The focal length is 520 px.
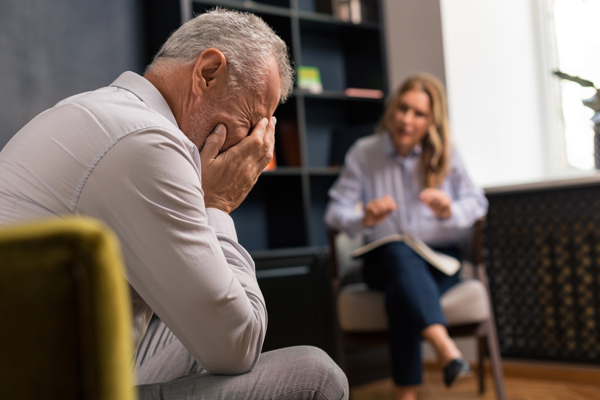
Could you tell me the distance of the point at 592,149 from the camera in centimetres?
301

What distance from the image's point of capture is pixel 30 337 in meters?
0.24

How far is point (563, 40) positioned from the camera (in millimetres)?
3117

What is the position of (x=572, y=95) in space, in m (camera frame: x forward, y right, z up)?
(3.09, 1.63, 0.62)

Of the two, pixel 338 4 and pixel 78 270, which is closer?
pixel 78 270

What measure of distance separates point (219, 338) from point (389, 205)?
146cm

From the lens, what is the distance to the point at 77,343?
9.9 inches

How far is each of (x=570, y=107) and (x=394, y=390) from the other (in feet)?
6.44

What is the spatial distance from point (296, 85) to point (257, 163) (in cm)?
195

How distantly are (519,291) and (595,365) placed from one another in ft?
1.46

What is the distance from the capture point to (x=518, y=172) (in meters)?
3.06

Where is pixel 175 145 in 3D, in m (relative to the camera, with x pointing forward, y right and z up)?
(0.66, -0.16, 0.07)

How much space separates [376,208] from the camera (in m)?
2.05

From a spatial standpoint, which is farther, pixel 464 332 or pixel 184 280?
pixel 464 332

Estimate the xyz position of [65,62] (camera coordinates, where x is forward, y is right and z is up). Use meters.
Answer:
(2.25, -1.02, 0.60)

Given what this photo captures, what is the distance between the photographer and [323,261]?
8.57 ft

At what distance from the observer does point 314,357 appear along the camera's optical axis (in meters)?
0.73

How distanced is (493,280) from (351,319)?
957 mm

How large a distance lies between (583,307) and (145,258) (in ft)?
7.55

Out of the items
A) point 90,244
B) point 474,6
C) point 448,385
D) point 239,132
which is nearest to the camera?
point 90,244

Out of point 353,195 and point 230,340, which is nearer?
point 230,340

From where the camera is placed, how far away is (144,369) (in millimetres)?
933

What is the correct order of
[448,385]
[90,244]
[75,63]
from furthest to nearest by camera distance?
[75,63] → [448,385] → [90,244]
